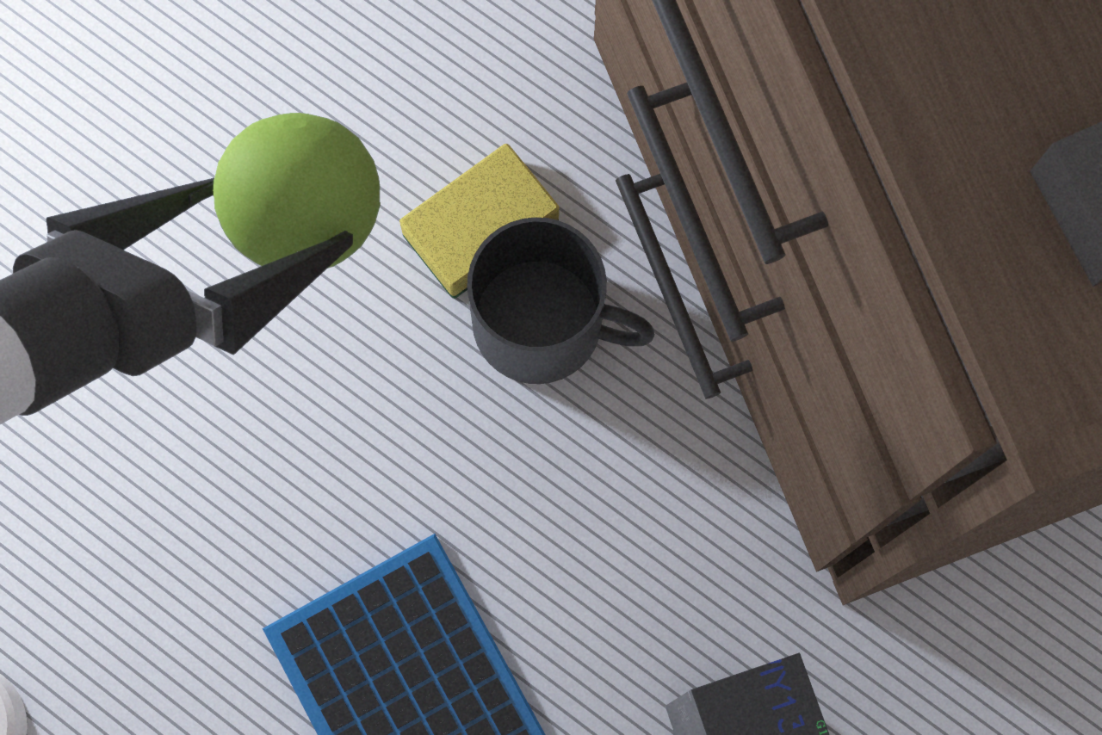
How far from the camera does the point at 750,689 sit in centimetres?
97.9

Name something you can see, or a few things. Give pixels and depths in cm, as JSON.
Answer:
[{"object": "mug", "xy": [543, 301], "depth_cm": 123.5}]

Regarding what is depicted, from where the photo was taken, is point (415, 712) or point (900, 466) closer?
point (900, 466)

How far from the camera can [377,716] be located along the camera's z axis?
1.16 metres

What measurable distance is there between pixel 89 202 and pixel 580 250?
0.36 metres

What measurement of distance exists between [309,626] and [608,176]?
37.8 cm

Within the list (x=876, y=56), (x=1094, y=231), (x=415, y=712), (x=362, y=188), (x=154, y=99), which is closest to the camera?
(x=1094, y=231)

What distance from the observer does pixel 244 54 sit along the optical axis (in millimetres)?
1280

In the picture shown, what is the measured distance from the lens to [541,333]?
48.40 inches

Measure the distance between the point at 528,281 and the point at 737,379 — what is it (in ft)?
0.53

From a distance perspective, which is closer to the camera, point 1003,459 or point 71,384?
point 71,384

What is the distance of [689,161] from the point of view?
110.6 centimetres

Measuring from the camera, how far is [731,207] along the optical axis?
1.03 metres

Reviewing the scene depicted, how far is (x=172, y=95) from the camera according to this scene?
1.27 m

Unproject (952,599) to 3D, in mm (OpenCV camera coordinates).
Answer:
(270, 156, 1193)

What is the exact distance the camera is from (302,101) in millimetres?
1272

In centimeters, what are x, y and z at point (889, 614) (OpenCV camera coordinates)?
(22.8, 16.6, 119.1)

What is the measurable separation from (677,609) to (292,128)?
0.48 meters
